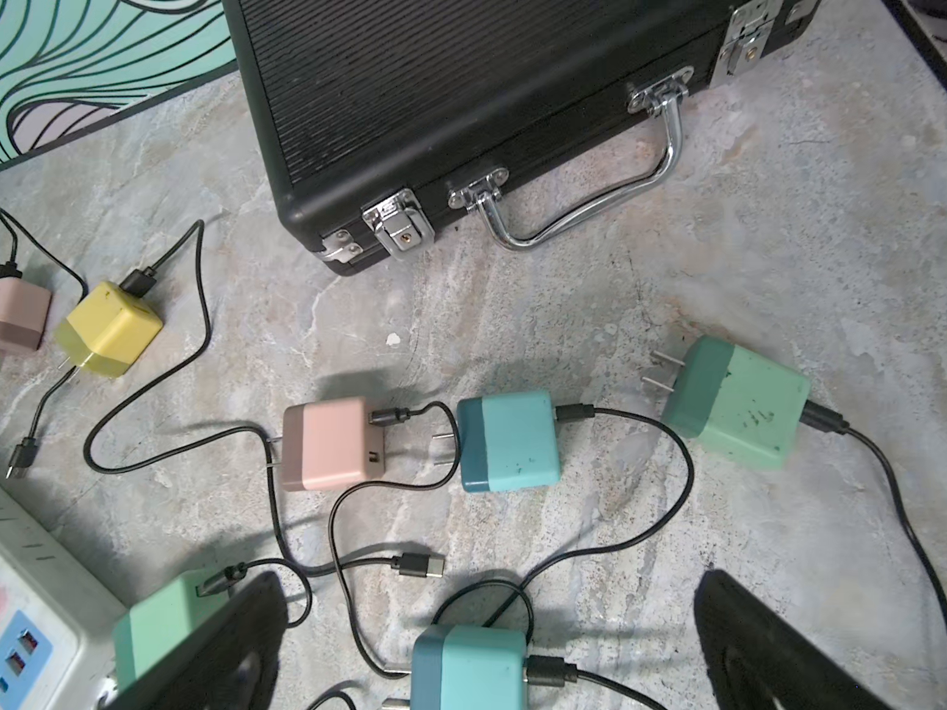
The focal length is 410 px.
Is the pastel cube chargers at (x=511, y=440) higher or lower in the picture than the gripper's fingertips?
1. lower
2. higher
2.
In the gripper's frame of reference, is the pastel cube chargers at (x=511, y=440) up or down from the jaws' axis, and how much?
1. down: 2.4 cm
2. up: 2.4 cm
1.
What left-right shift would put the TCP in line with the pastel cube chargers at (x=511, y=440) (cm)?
Right: 1.2 cm
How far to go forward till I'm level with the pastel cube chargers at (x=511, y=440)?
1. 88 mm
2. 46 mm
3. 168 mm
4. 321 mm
1.
